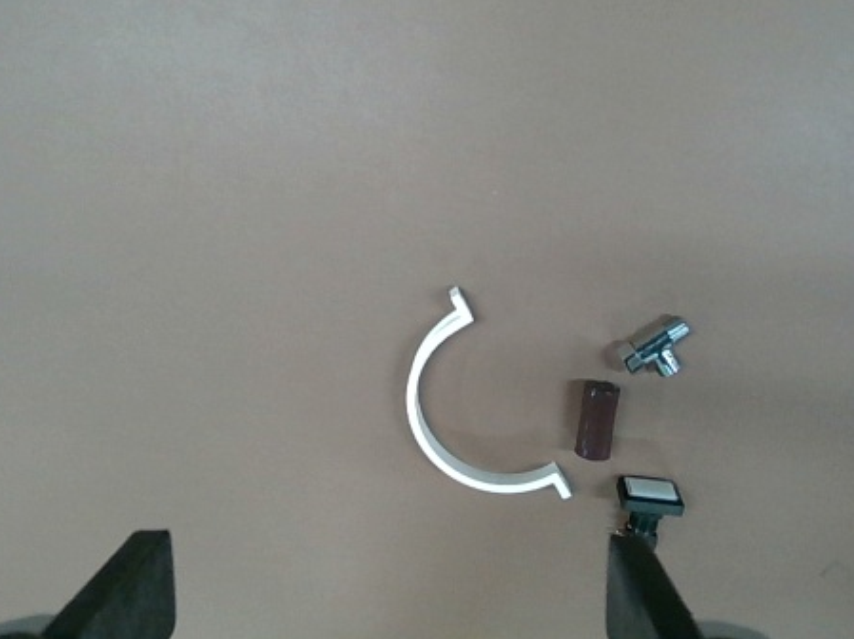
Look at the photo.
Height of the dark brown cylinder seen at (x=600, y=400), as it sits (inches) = 0.9
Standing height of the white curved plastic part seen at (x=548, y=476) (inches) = 0.9
